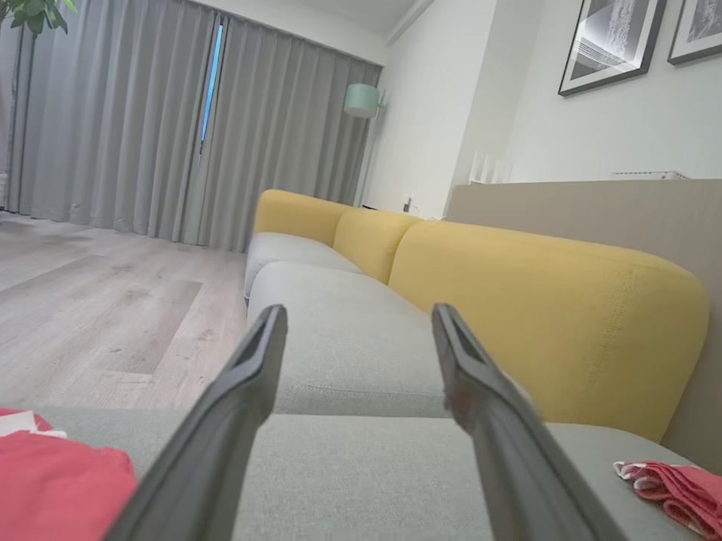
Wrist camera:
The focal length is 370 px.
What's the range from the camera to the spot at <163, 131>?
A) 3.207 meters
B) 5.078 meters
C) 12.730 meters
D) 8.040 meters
A

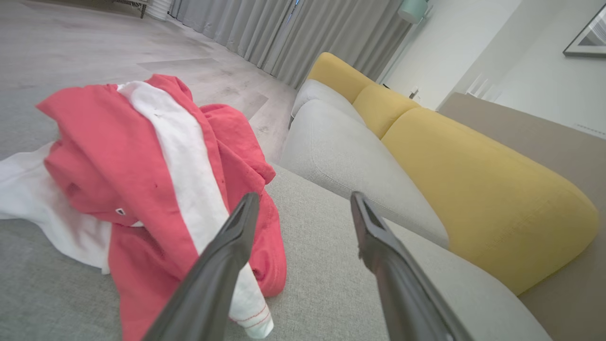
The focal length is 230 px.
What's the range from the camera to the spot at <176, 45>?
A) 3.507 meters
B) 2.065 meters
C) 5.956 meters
B

